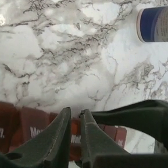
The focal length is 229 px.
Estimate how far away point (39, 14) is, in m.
0.192
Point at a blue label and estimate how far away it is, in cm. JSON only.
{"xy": [148, 24], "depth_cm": 31.8}
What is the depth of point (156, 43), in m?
0.394
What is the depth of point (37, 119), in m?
0.164
